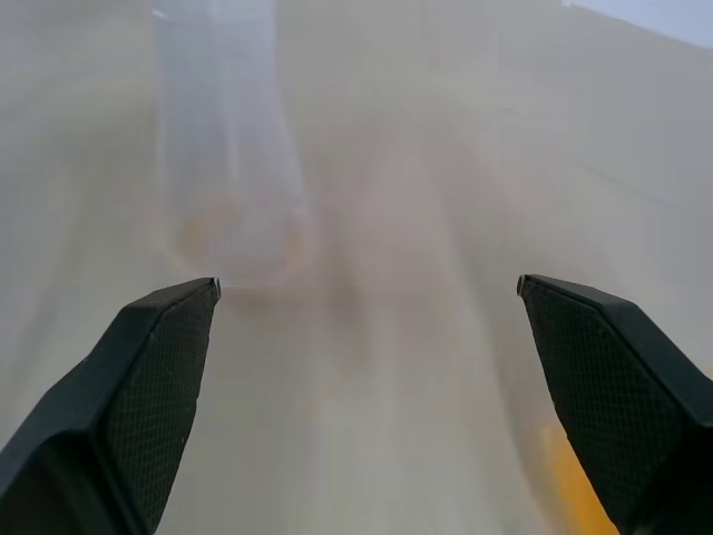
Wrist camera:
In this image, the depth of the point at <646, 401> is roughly 2.4 inches.
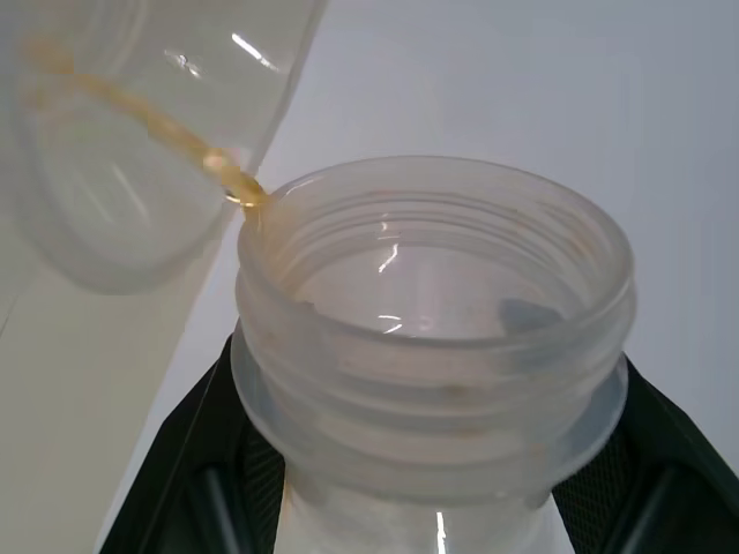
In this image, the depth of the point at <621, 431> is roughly 2.6 inches.
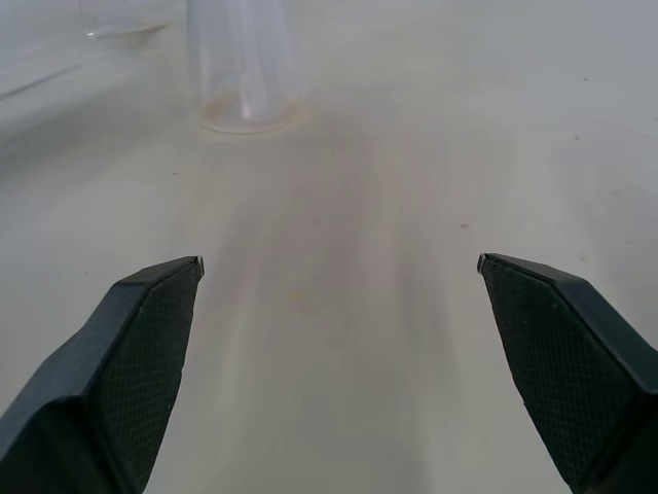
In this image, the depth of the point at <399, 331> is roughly 6.3 inches.
